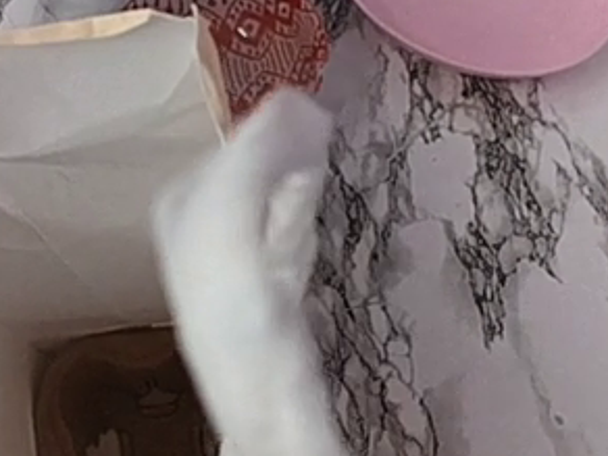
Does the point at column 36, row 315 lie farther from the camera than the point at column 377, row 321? Nope.
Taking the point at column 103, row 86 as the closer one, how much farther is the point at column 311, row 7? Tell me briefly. That's about 247 mm.
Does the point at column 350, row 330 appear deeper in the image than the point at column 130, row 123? Yep.
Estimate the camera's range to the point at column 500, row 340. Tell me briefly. Close to 372 mm.
